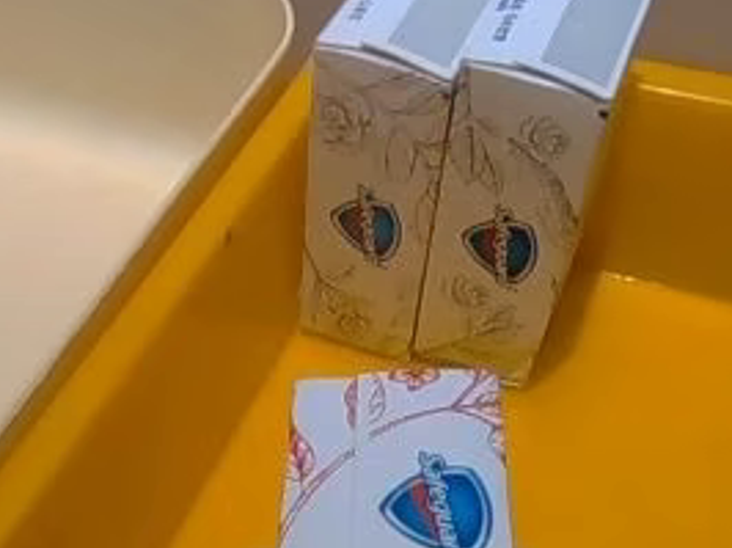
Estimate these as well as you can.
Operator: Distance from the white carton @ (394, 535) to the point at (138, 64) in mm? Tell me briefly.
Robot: approx 261 mm
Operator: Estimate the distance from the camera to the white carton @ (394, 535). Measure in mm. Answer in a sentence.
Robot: That's 152 mm.
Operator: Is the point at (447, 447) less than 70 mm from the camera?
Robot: Nope.
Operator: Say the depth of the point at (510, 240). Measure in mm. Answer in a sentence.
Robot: I'd estimate 276 mm.
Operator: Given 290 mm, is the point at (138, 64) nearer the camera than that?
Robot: Nope.
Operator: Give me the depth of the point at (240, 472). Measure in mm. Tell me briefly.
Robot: 289 mm or so.
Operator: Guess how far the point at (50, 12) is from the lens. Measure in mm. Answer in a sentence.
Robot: Its depth is about 374 mm.
